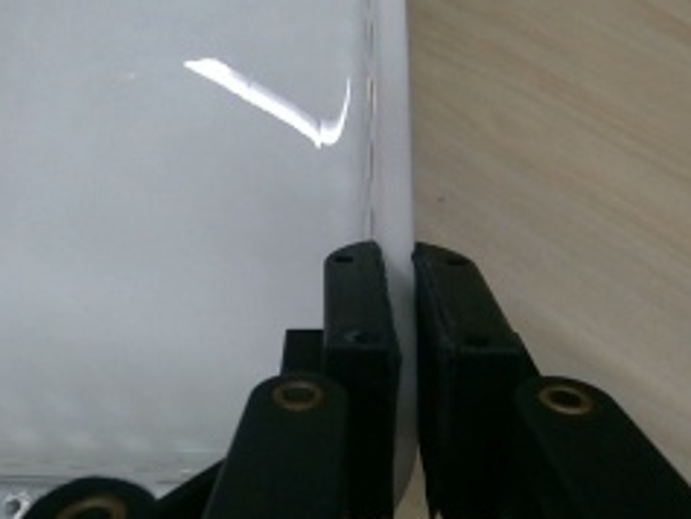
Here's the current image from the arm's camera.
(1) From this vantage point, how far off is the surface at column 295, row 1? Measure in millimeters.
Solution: About 217 mm.
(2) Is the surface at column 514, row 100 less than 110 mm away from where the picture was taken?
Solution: no
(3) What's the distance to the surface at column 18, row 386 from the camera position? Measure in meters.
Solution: The camera is 0.176 m from the surface at column 18, row 386.
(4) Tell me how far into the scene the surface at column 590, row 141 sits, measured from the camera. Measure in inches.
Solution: Roughly 7.6 in.
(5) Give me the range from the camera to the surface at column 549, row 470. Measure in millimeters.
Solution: Maybe 62 mm.
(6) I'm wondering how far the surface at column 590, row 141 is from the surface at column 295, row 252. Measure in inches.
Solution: Somewhere around 3.8 in.
